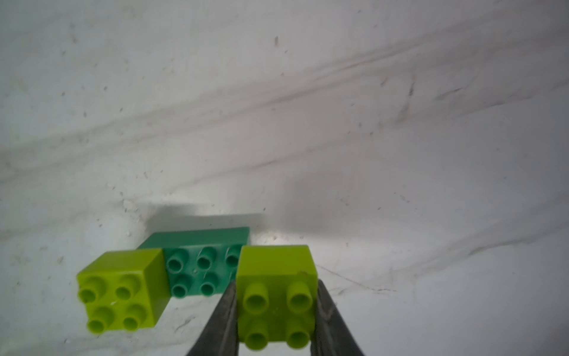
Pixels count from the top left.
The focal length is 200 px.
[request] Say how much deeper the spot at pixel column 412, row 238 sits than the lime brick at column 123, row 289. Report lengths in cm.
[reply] 4.3 cm
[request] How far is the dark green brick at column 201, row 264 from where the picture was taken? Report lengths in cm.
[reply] 11.1 cm
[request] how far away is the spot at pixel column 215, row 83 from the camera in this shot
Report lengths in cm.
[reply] 11.2 cm
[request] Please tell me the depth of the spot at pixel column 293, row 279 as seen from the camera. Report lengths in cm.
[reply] 7.6 cm
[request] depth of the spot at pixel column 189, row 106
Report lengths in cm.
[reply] 11.4 cm
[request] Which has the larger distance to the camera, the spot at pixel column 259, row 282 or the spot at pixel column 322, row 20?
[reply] The spot at pixel column 322, row 20
